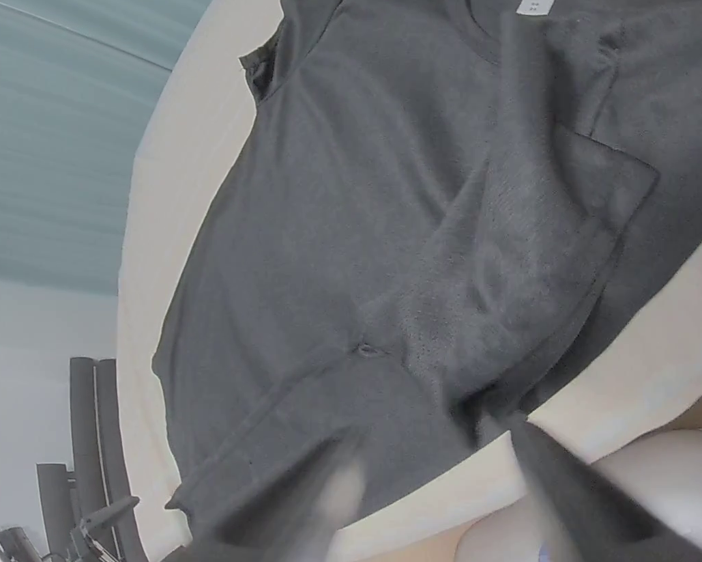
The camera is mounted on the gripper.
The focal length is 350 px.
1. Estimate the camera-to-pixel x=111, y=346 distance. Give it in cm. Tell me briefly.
211.5 cm, roughly.
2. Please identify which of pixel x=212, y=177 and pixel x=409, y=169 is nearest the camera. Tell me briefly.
pixel x=409, y=169
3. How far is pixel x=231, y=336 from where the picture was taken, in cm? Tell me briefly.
The depth is 31.6 cm.
